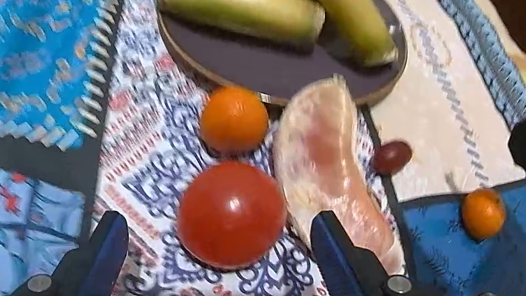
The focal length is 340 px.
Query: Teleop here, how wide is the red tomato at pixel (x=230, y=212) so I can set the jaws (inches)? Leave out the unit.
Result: 1.7
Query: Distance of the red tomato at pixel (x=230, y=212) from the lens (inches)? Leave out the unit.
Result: 5.2
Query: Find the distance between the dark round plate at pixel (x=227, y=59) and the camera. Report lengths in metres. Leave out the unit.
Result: 0.216
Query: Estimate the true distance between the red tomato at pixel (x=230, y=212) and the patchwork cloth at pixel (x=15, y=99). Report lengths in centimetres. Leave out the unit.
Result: 15.6
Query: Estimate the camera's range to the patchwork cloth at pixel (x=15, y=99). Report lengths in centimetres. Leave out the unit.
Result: 18.7
